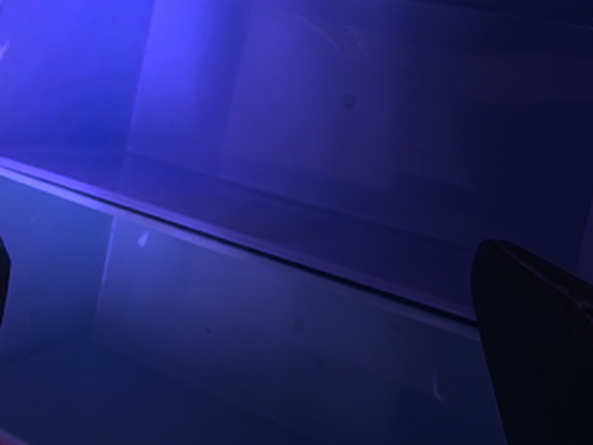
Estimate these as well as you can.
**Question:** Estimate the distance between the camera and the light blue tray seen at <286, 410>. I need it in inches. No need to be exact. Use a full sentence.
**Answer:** The light blue tray seen at <286, 410> is at a depth of 10 inches.

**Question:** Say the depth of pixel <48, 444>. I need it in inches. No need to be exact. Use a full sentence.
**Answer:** In camera coordinates, pixel <48, 444> has a depth of 9 inches.

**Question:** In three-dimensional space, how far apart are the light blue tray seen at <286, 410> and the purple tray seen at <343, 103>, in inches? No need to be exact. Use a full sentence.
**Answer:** Measured in 3D, the distance from the light blue tray seen at <286, 410> to the purple tray seen at <343, 103> is 4 inches.

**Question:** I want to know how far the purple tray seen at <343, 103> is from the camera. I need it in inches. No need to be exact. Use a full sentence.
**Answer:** The purple tray seen at <343, 103> lies at roughly 9 inches from the camera.

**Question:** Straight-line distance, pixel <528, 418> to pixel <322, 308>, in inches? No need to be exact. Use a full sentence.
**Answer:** A straight line from pixel <528, 418> to pixel <322, 308> would be 5 inches long.

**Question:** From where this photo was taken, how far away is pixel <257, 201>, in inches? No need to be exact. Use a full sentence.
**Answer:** Judging by eye, pixel <257, 201> is 9 inches from the camera.

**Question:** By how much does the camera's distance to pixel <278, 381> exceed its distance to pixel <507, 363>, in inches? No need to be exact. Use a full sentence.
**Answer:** Pixel <278, 381> sits deeper in the scene than pixel <507, 363>, by 5 inches.

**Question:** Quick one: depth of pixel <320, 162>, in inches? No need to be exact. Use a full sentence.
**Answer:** Pixel <320, 162> has a depth from the camera of 10 inches.

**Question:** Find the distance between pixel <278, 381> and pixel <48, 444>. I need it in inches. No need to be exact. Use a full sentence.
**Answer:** The distance of pixel <278, 381> from pixel <48, 444> is about 3 inches.

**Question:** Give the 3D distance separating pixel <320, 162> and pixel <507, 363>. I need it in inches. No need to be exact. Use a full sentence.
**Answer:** The distance separating pixel <320, 162> and pixel <507, 363> is roughly 5 inches.

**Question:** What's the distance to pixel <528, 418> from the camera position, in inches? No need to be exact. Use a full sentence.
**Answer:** The distance between the lens and pixel <528, 418> is 5 inches.

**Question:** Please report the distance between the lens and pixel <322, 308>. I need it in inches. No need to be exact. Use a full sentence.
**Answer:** The photo places pixel <322, 308> at a depth of 10 inches.

